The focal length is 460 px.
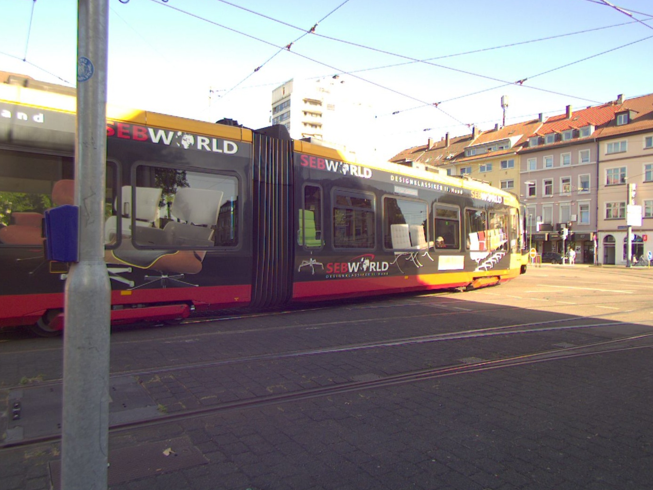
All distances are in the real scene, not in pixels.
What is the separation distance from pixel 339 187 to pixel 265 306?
9.32 feet

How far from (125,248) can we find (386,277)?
6.31 metres

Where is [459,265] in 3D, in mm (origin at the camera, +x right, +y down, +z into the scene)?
(3808, 566, 13634)

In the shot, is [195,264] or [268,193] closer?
[195,264]

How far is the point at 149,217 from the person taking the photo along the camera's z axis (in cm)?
680

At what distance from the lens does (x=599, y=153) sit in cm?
5723

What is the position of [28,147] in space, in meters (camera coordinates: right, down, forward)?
(-3.87, -1.22, 5.71)

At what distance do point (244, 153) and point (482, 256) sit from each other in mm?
9689

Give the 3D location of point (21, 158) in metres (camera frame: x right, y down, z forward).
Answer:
(-5.18, -1.41, 7.45)

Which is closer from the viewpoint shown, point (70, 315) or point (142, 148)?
point (70, 315)

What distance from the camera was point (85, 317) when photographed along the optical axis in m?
6.18

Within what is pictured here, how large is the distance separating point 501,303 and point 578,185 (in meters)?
56.2

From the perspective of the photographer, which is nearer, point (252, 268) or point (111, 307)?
point (111, 307)

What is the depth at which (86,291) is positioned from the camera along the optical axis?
6.20 m

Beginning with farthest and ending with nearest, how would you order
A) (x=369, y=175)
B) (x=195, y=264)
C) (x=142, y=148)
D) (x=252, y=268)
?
1. (x=369, y=175)
2. (x=252, y=268)
3. (x=195, y=264)
4. (x=142, y=148)

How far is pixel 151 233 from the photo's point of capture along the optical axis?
684 centimetres

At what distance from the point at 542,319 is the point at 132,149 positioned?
7.72 metres

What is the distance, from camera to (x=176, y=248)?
279 inches

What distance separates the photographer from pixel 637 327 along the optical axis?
8.34 meters

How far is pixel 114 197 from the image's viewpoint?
6.48 meters

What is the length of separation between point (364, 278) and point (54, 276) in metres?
6.32

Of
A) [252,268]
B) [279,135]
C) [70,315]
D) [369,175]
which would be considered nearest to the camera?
[70,315]

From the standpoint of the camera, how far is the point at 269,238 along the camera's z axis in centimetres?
835
